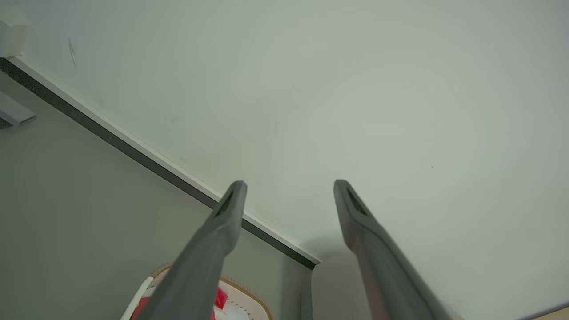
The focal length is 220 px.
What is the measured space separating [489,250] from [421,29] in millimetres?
867

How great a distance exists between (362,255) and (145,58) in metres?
0.60

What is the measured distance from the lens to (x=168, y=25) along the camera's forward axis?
0.44 m

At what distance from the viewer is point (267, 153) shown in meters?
0.60

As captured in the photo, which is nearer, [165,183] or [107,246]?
[107,246]

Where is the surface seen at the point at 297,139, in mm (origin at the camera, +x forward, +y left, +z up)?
(577, -33, 81)

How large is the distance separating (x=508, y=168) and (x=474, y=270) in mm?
523

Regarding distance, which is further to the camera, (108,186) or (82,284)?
(108,186)

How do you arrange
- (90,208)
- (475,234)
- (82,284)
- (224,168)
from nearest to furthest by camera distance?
(82,284) < (90,208) < (224,168) < (475,234)

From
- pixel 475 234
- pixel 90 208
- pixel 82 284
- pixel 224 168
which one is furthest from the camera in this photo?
pixel 475 234

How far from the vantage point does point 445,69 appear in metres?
0.47

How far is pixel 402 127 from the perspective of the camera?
55.1 cm

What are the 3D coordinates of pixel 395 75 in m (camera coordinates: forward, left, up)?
(0.483, -0.250, 0.214)

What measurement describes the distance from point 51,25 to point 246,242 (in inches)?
29.84

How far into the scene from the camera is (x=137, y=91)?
51.6 centimetres

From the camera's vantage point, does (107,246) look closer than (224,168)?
Yes

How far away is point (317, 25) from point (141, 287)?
57.5 centimetres

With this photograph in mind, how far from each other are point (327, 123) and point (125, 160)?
0.57 m

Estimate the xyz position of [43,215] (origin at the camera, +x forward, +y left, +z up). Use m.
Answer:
(0.404, 0.482, -0.091)

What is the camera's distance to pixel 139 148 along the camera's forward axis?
595 mm

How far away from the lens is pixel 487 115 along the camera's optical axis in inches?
20.66

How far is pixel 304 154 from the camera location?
60.3 cm

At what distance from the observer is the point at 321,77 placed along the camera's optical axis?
1.611 feet
